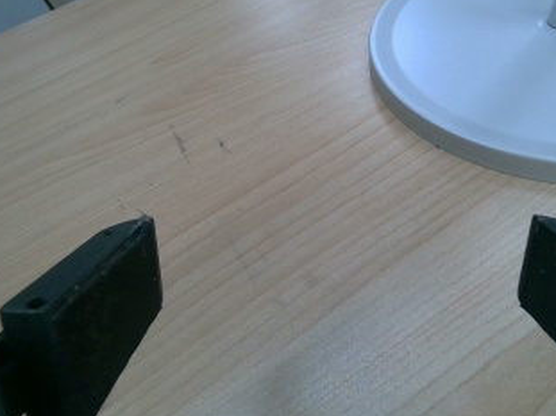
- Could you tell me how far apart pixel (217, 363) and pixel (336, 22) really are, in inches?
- 9.2 in
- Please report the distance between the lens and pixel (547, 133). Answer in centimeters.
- 16.5 cm
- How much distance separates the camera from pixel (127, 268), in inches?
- 3.2 in
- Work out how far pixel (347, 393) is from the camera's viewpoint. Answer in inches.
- 5.3 in
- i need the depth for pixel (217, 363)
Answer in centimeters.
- 15.3 cm
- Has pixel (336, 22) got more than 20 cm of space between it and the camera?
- yes
